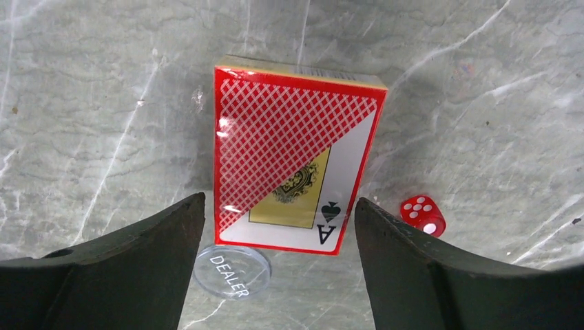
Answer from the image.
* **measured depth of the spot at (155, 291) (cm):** 10
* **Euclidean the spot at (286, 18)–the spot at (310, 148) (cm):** 5
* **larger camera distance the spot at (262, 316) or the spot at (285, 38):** spot at (262, 316)
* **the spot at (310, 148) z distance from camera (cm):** 12
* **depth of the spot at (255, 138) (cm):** 12
